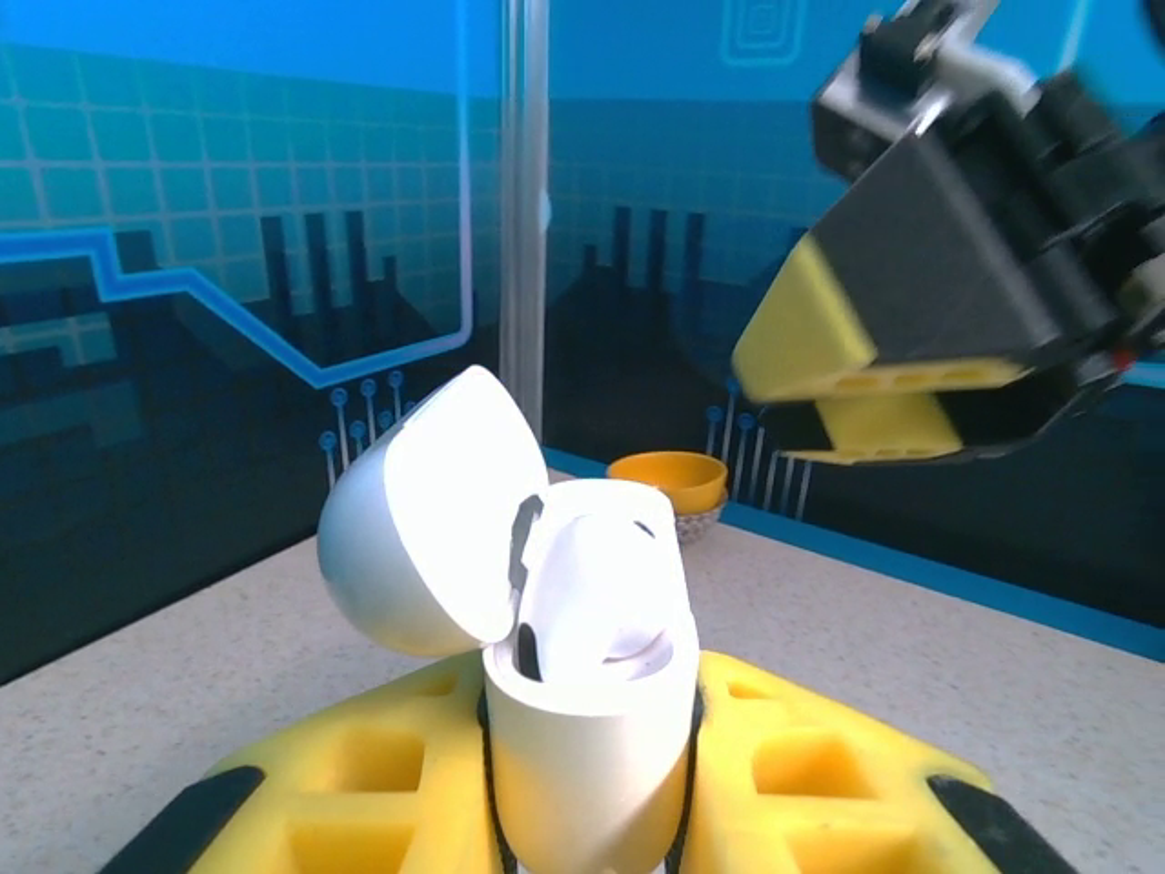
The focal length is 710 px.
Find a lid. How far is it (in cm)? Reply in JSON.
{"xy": [419, 518], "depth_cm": 6.3}
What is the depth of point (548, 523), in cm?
9.2
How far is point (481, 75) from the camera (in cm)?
74.4
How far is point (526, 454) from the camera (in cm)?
9.8
